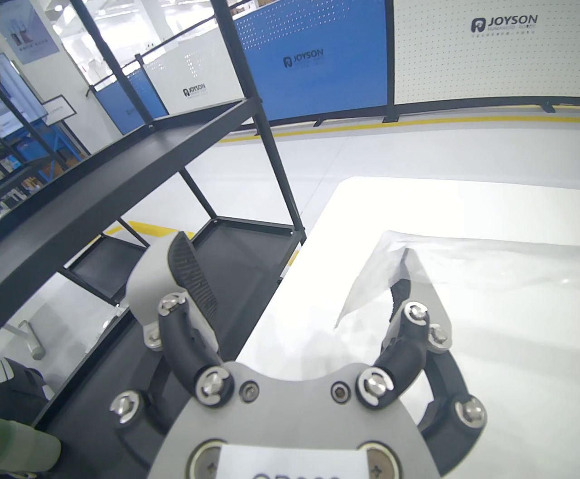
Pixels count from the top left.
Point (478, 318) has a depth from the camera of 18.8 centimetres.
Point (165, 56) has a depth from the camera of 213.1 centimetres.
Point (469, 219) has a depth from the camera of 26.0 centimetres.
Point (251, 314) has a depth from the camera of 49.8 centimetres.
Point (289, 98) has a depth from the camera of 219.3 centimetres.
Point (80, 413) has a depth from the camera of 43.0 centimetres.
